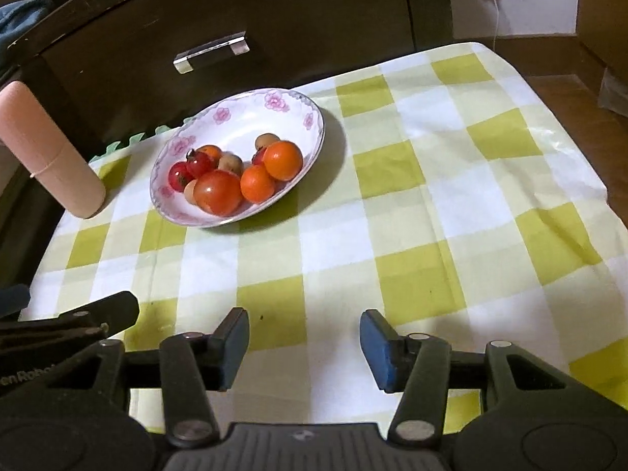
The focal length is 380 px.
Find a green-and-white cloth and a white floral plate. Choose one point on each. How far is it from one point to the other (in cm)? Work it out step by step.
Green-and-white cloth: at (448, 208), depth: about 28.4 cm
White floral plate: at (230, 125), depth: about 41.5 cm
Offset in the image plane: about 22.2 cm
Depth offset = 41.5 - 28.4 = 13.1 cm
Total distance = sqrt(offset in the image plane^2 + depth offset^2) = sqrt(22.2^2 + 13.1^2) = 25.8 cm
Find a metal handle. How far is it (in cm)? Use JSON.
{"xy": [210, 52], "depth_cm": 38.6}
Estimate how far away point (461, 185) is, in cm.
29.0
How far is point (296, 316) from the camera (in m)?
0.275
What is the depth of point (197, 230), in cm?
35.5
